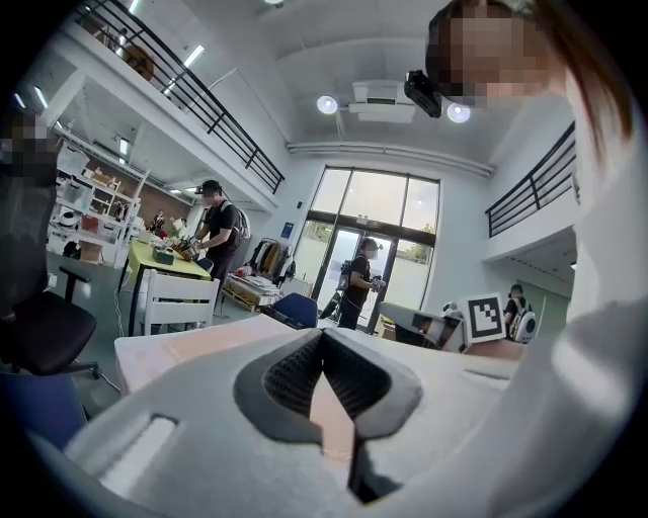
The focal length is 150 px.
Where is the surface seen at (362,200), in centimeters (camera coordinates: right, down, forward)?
(109.7, -151.4, 403.3)

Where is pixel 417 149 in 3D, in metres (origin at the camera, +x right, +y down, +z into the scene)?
(2.419, -2.730, 3.087)

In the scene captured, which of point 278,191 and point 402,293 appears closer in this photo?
point 402,293

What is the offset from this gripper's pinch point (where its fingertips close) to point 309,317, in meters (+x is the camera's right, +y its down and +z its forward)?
(-0.129, 0.482, 1.148)

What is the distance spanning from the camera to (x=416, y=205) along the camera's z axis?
357.0cm

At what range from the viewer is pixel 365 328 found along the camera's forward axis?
133.90 inches

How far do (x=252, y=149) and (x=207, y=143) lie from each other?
145.1 centimetres

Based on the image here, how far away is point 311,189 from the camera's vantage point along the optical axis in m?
4.294

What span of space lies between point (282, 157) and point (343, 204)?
262.3 centimetres

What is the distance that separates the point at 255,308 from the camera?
2664 mm

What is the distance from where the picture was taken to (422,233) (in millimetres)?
3361

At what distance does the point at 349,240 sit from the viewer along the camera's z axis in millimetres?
3907

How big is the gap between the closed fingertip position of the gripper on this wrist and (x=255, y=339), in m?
0.593

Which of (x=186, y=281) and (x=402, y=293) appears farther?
(x=402, y=293)

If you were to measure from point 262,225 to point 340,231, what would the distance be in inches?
94.52

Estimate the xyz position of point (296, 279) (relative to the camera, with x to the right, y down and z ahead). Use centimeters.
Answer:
(-65.5, 59.1, 361.0)

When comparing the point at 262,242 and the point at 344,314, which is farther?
the point at 262,242

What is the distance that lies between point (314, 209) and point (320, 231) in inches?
27.58

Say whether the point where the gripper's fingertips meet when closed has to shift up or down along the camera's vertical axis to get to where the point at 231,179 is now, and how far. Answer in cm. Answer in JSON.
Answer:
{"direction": "up", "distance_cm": 173.0}

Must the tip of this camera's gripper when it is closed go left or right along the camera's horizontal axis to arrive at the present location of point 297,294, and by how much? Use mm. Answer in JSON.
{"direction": "left", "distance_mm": 258}

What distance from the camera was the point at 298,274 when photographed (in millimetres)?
4093

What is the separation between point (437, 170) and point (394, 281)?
3.309m

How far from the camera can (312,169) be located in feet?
14.648

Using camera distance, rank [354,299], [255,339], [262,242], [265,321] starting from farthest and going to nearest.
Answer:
[262,242] → [354,299] → [265,321] → [255,339]

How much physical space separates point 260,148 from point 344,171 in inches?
101.53

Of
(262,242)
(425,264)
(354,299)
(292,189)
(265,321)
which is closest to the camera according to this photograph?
(265,321)

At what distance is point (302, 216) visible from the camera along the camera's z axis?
417.6 centimetres
